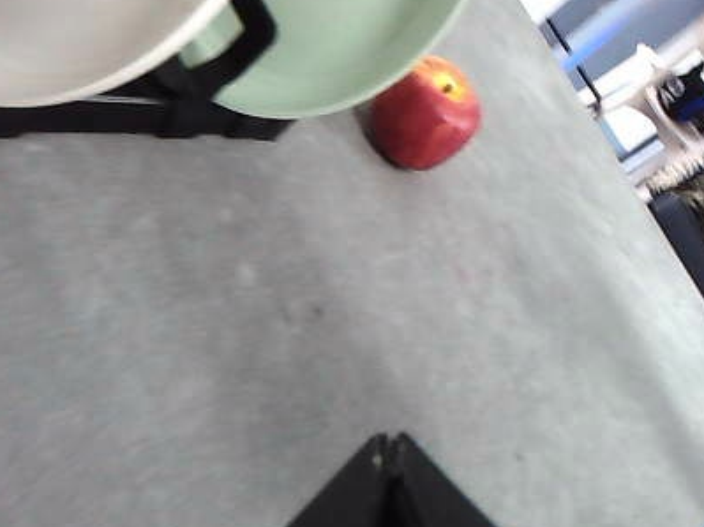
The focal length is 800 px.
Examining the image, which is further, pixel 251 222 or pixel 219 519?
pixel 251 222

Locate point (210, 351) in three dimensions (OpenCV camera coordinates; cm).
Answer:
(-6.3, 4.0, 36.1)

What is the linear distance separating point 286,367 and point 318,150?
0.172 m

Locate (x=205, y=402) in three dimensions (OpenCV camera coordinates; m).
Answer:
(-0.062, 0.060, 0.342)

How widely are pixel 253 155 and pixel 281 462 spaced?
0.185 meters

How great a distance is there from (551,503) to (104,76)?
35.7cm

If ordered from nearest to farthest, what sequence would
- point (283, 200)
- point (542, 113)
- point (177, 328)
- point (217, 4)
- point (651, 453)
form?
point (217, 4), point (177, 328), point (283, 200), point (651, 453), point (542, 113)

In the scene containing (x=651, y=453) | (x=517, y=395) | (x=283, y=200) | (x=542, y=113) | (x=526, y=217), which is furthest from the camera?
(x=542, y=113)

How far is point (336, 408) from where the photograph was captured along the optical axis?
39.6 cm

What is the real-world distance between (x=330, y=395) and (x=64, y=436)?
140mm

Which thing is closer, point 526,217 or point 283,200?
point 283,200

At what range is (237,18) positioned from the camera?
409 mm

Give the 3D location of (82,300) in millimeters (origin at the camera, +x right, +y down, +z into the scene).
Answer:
(-109, 15, 331)

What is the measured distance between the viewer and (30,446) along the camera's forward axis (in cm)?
28.4

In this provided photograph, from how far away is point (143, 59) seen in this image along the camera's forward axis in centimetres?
27.6

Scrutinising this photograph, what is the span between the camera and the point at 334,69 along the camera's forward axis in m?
0.410

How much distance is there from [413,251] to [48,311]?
262mm

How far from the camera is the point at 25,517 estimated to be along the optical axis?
0.886 ft

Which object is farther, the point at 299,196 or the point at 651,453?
the point at 651,453

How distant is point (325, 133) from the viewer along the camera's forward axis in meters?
0.528

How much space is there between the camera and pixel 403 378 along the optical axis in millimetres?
447

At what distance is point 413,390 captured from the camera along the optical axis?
1.472ft

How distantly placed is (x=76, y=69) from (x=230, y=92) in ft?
0.408
